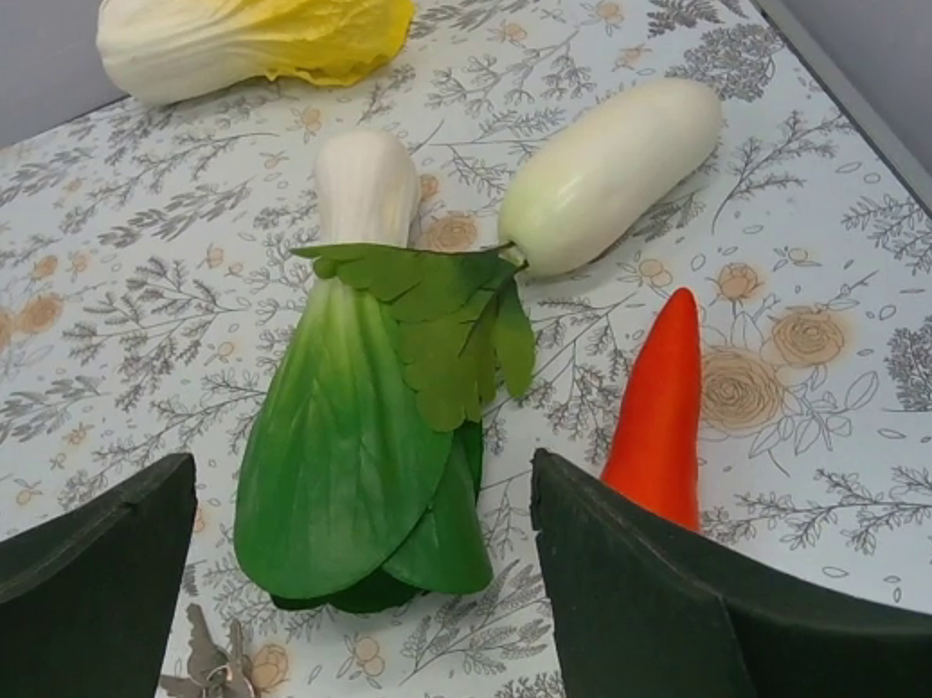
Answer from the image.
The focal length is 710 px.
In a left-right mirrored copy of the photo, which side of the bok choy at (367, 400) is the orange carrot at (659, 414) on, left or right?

left

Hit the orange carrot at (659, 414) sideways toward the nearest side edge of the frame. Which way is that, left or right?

right

